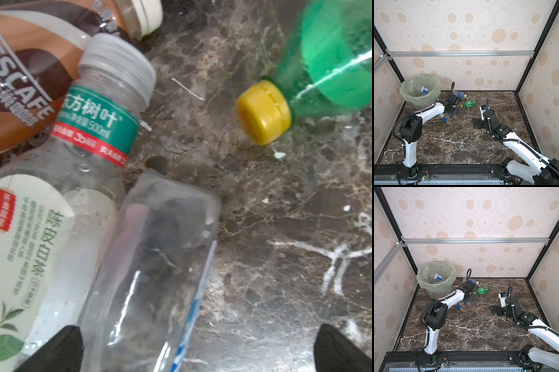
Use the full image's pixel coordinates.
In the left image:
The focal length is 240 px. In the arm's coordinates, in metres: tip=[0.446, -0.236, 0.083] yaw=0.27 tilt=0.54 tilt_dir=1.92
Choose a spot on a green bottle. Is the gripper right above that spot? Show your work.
Green bottle: at (347, 69)
Spot straight below the gripper: (196, 322)
Error right in the picture ≈ 0.075 m
Error up in the picture ≈ 0.115 m
Picture right, in the arm's axes = (cos(yaw), sin(yaw)) = (cos(0.27), sin(0.27)) = (0.964, 0.267)
Picture up, in the arm's axes = (-sin(yaw), cos(yaw)) = (-0.267, 0.964)
Move = error right × picture right + error up × picture up = 0.075 × (0.964, 0.267) + 0.115 × (-0.267, 0.964) = (0.042, 0.131) m
New position = tip + move = (0.446, -0.236) + (0.042, 0.131) = (0.488, -0.105) m
Length of the move = √(0.042² + 0.131²) = 0.138 m
Lined up (within 0.02 m)? 0.138 ≥ 0.02, so no
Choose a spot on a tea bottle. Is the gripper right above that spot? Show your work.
Tea bottle: at (16, 251)
Spot straight below the gripper: (196, 322)
Error right in the picture ≈ -0.083 m
Error up in the picture ≈ 0.033 m
Picture right, in the arm's axes = (cos(yaw), sin(yaw)) = (cos(0.27), sin(0.27)) = (0.964, 0.267)
Picture up, in the arm's axes = (-sin(yaw), cos(yaw)) = (-0.267, 0.964)
Move = error right × picture right + error up × picture up = -0.083 × (0.964, 0.267) + 0.033 × (-0.267, 0.964) = (-0.089, 0.010) m
New position = tip + move = (0.446, -0.236) + (-0.089, 0.010) = (0.357, -0.226) m
Length of the move = √((-0.089)² + 0.010²) = 0.090 m
Lined up (within 0.02 m)? 0.090 ≥ 0.02, so no
